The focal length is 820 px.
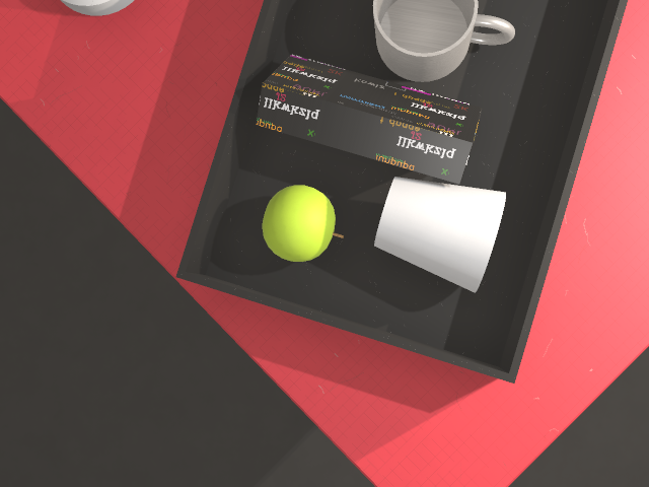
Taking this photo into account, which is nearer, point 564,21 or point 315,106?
point 315,106

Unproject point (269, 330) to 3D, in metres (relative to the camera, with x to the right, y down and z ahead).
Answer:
(-0.052, 0.082, 0.773)

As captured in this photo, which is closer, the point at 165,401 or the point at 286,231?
the point at 286,231

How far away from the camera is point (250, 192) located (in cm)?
78.2

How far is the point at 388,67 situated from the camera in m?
0.776

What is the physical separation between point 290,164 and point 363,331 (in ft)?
0.609

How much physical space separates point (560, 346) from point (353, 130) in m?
0.274

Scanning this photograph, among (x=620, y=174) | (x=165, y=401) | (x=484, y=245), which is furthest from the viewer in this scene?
(x=165, y=401)

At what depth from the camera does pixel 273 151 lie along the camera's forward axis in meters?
0.782

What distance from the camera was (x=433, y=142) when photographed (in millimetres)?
679

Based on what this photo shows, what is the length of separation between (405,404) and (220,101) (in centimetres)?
33.7

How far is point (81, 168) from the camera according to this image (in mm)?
803

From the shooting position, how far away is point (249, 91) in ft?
2.427

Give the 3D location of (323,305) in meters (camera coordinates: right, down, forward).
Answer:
(0.000, 0.058, 0.767)

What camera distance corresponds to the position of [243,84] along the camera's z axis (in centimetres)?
71.6

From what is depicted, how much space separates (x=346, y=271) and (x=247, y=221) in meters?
0.105

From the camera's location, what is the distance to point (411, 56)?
70.0cm

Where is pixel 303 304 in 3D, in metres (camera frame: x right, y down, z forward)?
(-0.019, 0.057, 0.769)

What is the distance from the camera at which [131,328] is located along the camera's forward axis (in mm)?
1717

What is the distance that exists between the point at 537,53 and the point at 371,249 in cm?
24.0

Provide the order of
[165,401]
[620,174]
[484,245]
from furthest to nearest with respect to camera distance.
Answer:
[165,401]
[620,174]
[484,245]

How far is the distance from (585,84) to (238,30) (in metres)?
0.331
